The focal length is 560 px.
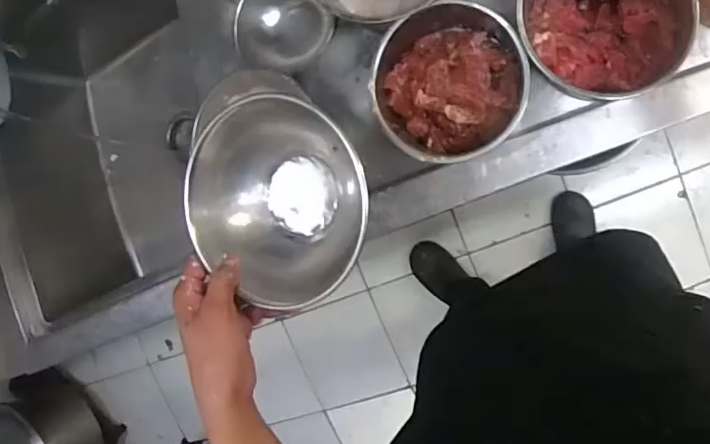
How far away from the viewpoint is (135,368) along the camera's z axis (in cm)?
164.2

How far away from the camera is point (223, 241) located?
49.6 centimetres

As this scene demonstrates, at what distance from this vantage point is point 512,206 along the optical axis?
134.3cm

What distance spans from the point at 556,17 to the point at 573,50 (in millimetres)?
42

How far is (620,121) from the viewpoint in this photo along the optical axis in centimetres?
53.9

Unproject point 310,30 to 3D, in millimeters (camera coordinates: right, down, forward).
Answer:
(-63, -224, 643)

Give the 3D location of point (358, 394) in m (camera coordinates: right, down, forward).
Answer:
(-0.012, 0.461, 1.471)

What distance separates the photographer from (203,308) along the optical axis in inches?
17.05

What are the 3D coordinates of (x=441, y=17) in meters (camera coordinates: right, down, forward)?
(0.086, -0.221, 0.574)

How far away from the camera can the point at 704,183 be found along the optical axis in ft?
3.895

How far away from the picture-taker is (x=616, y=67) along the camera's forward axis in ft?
1.706

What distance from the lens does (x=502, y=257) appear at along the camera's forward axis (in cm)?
136.6

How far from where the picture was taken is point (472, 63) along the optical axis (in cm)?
55.0
